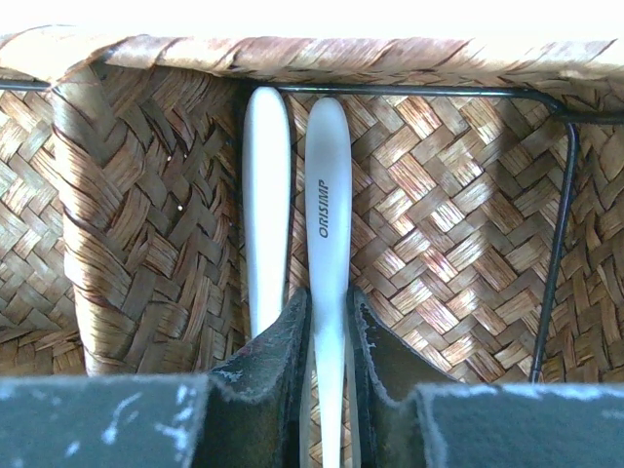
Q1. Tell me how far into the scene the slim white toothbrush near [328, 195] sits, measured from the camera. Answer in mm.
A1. approx. 128 mm

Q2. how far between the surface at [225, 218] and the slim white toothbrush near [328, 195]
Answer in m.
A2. approx. 0.04 m

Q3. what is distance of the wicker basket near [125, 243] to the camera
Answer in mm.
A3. approx. 87 mm

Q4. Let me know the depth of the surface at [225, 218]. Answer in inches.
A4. approx. 6 in

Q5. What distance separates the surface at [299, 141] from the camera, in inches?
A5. approx. 6 in

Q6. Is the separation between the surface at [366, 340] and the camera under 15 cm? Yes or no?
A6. yes

